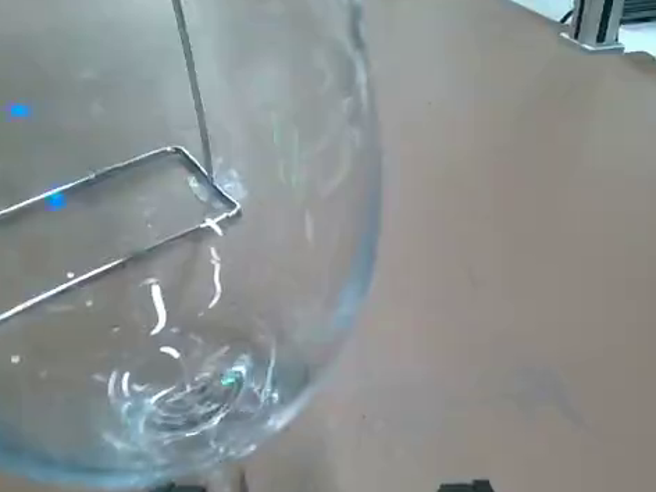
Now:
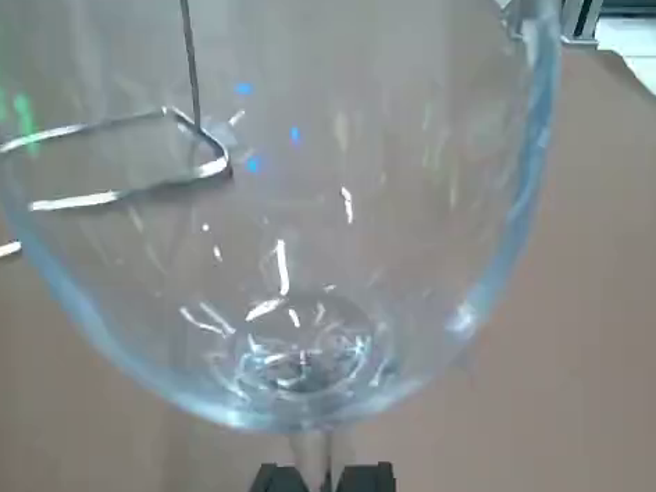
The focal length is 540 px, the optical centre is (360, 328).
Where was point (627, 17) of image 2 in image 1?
[648, 20]
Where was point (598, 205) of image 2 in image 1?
out of view
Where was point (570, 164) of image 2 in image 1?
[624, 164]
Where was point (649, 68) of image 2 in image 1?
out of view
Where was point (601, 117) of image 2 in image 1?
[645, 115]
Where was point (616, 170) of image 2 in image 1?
out of view
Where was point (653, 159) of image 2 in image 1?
out of view
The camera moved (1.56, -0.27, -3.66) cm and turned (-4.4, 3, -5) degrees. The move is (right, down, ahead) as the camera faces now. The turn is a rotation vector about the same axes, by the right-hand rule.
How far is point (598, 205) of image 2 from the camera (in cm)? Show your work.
Same point in image 1: out of view, so can't triangulate
Depth by eye ≈ 38.8 cm
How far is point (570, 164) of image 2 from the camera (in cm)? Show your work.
Same point in image 1: (624, 164)
Lens distortion: small
Corrected for the turn = (624, 164) rotated by (4.4, -3, 5) degrees = (611, 145)
Parallax in x = 611 - 570 = 41 px
Pixels from centre = 611 - 360 = 251 px
Depth = (focal length × move right - pixels from centre × move ahead) / parallax = (540 × 1.56 - 251 × (-3.66)) / 41 = (842.4 - (-918.66)) / 41 = 1761.06 / 41 = 43.0 cm
